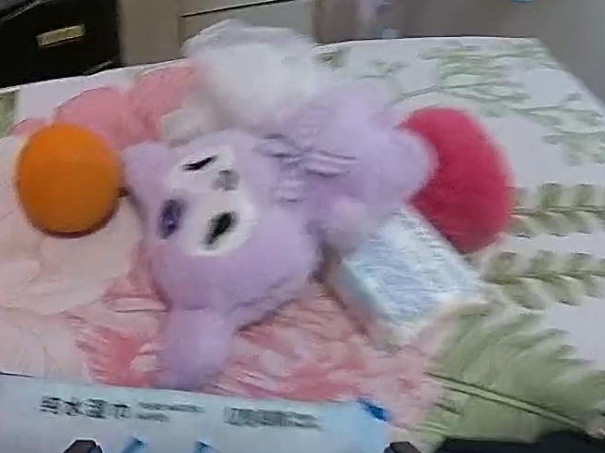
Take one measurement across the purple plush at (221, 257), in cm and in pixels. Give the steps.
Real size ≈ 5.6 cm
Edge pixels: (150, 269), (316, 243)
Size in the image = √((316 − 150)² + (269 − 243)²) = 168 px
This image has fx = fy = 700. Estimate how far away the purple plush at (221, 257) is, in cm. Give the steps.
Depth = focal length × real size ÷ size in the image = 700 × 5.6 ÷ 168 = 23.3 cm
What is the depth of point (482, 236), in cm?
26.2
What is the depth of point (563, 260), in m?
0.273
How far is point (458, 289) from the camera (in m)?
0.233
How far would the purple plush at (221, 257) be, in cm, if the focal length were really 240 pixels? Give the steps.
Depth = focal length × real size ÷ size in the image = 240 × 5.6 ÷ 168 = 8.0 cm
